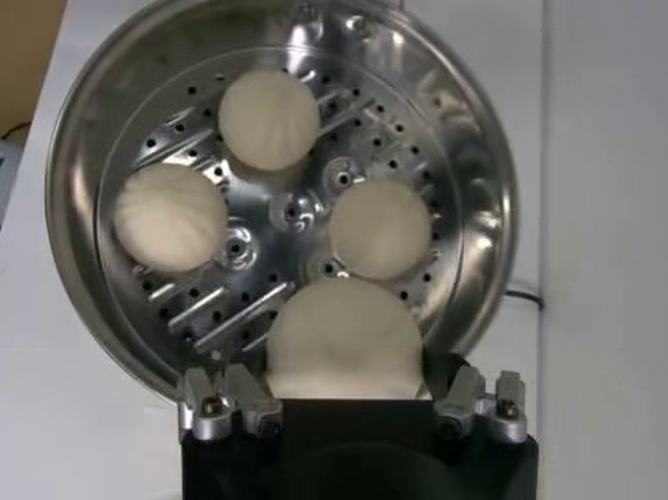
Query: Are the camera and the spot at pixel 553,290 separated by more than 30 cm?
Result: Yep
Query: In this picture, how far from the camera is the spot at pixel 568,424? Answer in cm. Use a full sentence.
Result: The estimated depth of the spot at pixel 568,424 from the camera is 47.1 cm.
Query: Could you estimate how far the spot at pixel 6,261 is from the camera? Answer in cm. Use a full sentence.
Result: The distance from the camera to the spot at pixel 6,261 is 43.7 cm.
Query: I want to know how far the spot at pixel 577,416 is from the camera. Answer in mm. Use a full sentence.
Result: The camera is separated from the spot at pixel 577,416 by 461 mm.
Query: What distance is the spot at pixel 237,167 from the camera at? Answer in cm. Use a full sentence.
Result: The camera is separated from the spot at pixel 237,167 by 34.8 cm.
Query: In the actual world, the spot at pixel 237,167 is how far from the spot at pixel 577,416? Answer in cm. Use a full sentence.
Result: A string stretched from the spot at pixel 237,167 to the spot at pixel 577,416 would measure 41.9 cm.
